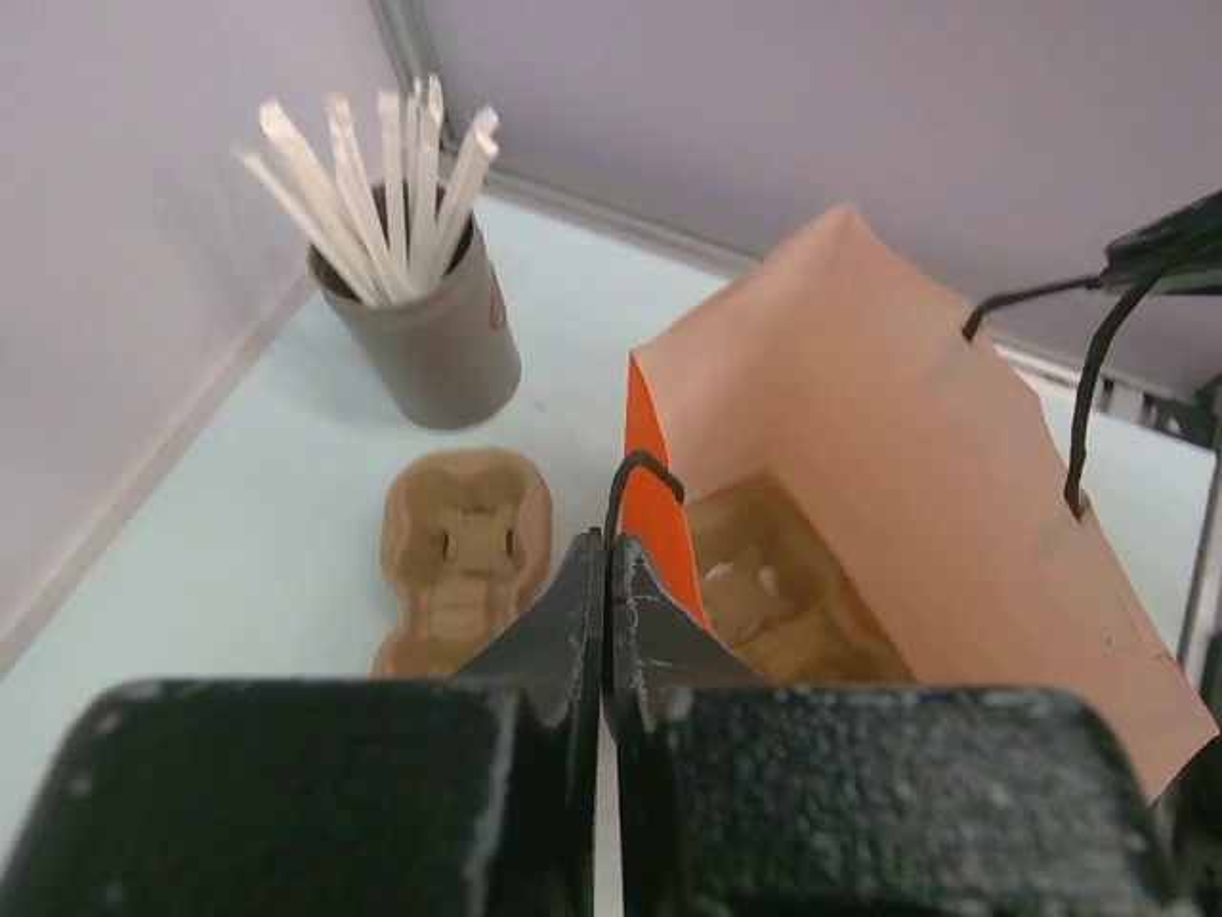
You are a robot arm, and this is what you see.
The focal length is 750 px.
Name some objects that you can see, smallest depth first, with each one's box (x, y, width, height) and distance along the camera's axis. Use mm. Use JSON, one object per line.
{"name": "white paper stick", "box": [430, 107, 68, 176], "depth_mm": 423}
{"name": "white paper stick", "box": [260, 99, 97, 142], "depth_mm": 428}
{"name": "white paper stick", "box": [378, 92, 36, 210], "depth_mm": 444}
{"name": "white paper stick", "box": [430, 130, 68, 155], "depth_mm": 447}
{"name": "white paper stick", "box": [327, 94, 66, 210], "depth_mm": 450}
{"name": "white paper stick", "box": [235, 147, 139, 157], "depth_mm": 481}
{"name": "white paper stick", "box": [409, 78, 32, 216], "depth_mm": 484}
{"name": "gray cup", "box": [307, 216, 214, 214], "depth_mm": 500}

